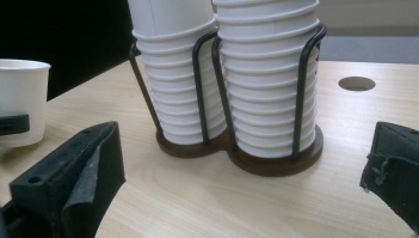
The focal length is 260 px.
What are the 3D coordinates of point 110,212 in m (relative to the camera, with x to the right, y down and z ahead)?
(-0.096, 0.091, 0.258)

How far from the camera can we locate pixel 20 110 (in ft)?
1.145

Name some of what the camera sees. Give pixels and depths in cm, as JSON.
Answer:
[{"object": "held cup", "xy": [7, 97], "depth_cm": 33.7}]

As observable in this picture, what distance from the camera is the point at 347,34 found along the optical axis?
138.8 centimetres

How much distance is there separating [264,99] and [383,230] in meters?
0.133

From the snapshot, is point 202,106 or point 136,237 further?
point 202,106

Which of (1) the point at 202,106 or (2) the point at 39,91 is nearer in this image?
(1) the point at 202,106

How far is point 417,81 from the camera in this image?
350 mm

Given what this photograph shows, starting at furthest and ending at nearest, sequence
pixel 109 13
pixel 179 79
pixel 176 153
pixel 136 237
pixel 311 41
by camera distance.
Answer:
1. pixel 109 13
2. pixel 176 153
3. pixel 179 79
4. pixel 136 237
5. pixel 311 41

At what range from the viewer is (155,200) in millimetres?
260

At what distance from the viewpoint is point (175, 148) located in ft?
1.003

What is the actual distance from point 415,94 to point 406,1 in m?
1.199

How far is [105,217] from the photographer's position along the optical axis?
0.831ft

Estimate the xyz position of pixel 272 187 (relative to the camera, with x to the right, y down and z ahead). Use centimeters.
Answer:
(6.0, 6.4, 24.5)

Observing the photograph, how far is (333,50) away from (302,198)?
213.6cm

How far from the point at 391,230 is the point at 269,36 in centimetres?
17.0

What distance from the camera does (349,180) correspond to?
23.4cm

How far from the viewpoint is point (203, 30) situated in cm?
24.1
